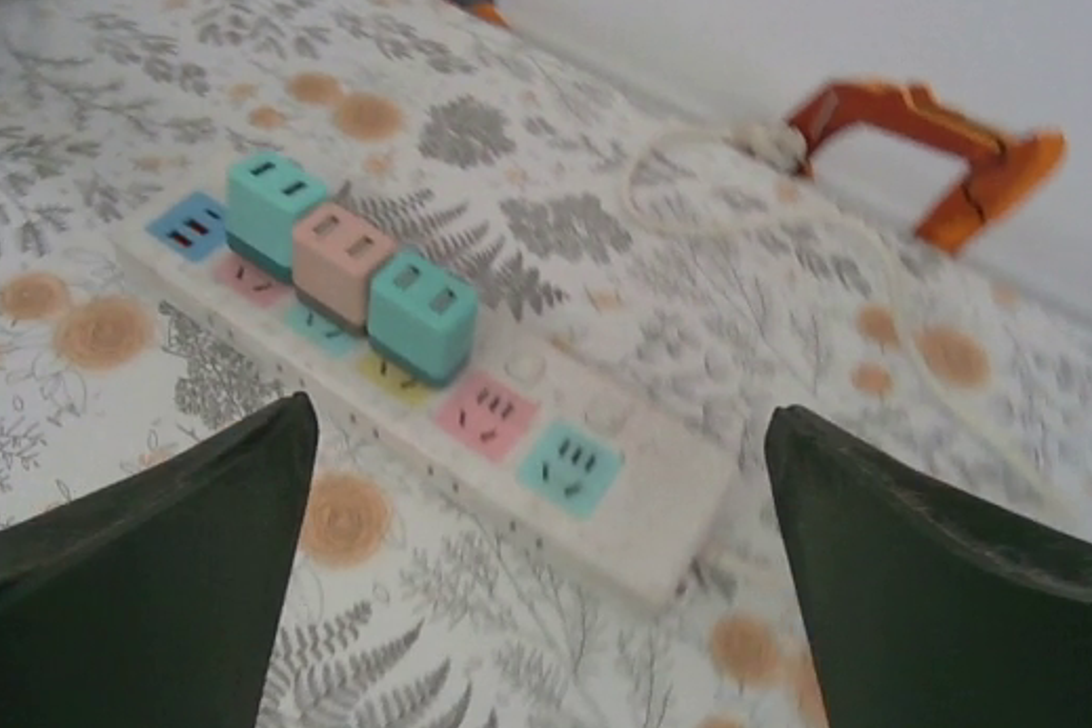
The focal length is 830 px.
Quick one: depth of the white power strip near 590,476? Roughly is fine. approximately 34 cm
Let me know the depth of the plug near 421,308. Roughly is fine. approximately 33 cm
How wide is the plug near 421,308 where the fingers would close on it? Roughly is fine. approximately 5 cm
